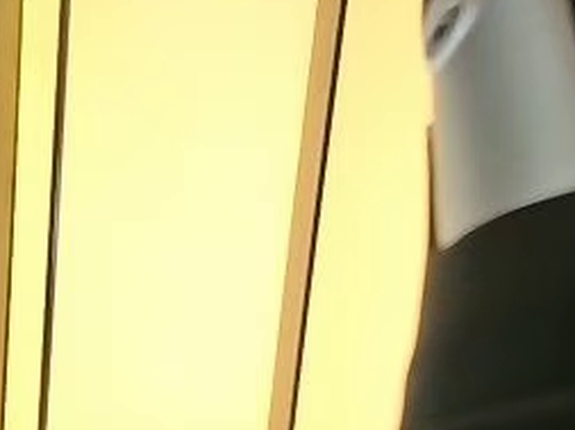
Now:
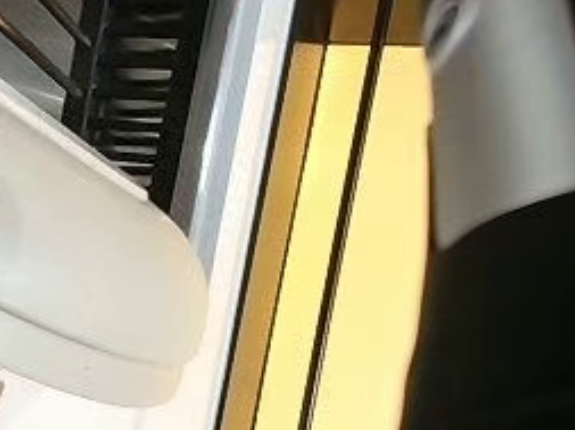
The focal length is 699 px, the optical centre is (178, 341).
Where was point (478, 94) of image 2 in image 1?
on the gripper
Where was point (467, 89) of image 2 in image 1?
on the gripper
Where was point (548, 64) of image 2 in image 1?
on the gripper
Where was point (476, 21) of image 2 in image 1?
on the gripper
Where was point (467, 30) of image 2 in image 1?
on the gripper
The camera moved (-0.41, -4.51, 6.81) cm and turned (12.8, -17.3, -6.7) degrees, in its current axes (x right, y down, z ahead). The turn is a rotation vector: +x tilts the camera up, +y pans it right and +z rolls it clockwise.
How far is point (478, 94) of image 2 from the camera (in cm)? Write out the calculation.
In image 1: it moves with the camera, so can't triangulate
Depth ≈ 7.3 cm
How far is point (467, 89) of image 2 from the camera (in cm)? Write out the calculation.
In image 1: it moves with the camera, so can't triangulate
Depth ≈ 7.5 cm
